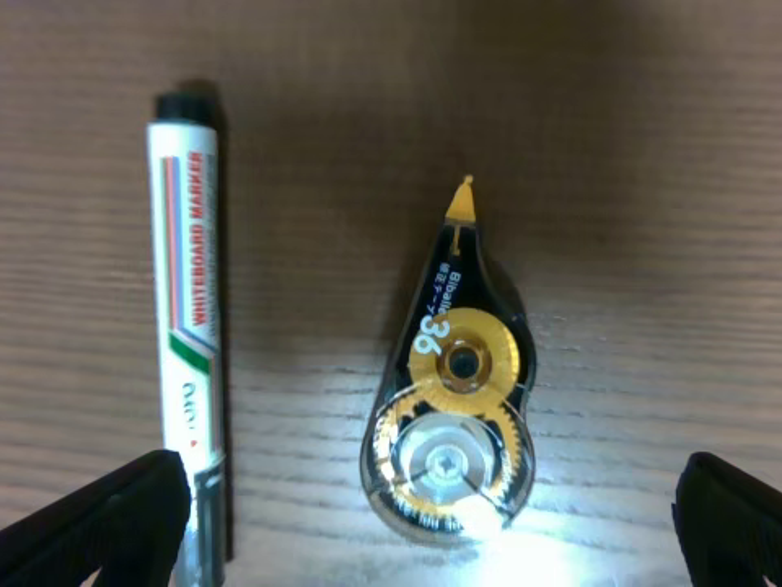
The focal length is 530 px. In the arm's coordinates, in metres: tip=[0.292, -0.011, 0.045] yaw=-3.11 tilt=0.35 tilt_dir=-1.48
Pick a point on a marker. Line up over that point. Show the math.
Marker: at (183, 136)
Where the gripper would land: (426, 403)
Gap right in the picture ≈ -0.062 m
Gap up in the picture ≈ 0.069 m
Picture right, in the arm's axes = (cos(yaw), sin(yaw)) = (cos(-3.11), sin(-3.11)) = (-1.000, -0.032)
Picture up, in the arm's axes = (-sin(yaw), cos(yaw)) = (0.032, -1.000)
Move = gap right * picture right + gap up * picture up = -0.062 * (-1.000, -0.032) + 0.069 * (0.032, -1.000) = (0.064, -0.067) m
Target = tip + move = (0.292, -0.011) + (0.064, -0.067) = (0.356, -0.078) m
Length of the move = sqrt(0.064^2 + (-0.067)^2) = 0.093 m
Lined up before the move (within 0.02 m)? 0.093 >= 0.02, so no
